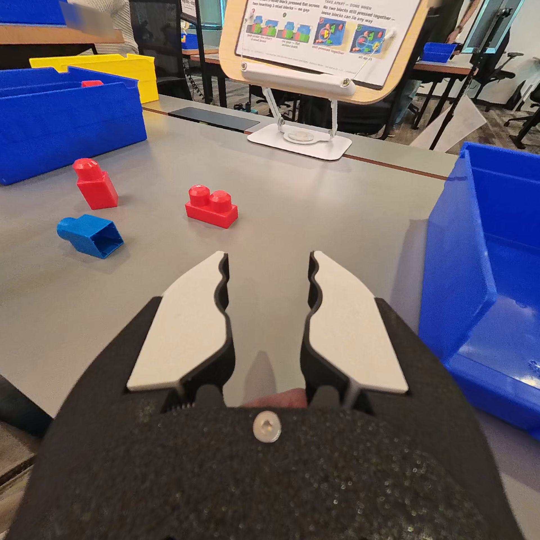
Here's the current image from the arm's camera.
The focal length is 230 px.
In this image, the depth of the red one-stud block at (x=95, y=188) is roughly 11.7 inches.
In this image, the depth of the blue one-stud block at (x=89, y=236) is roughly 9.0 inches.
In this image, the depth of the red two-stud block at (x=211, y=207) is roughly 11.8 inches.
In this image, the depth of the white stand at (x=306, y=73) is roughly 15.6 inches.
